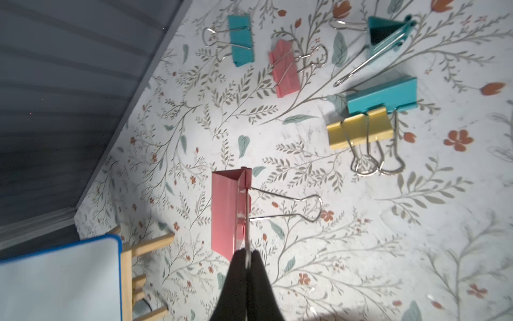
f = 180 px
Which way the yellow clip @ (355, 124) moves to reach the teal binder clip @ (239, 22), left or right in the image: left.
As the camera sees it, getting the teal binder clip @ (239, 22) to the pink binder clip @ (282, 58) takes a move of 5cm right, 5cm down and 2cm back.
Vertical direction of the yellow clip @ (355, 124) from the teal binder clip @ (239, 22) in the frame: down
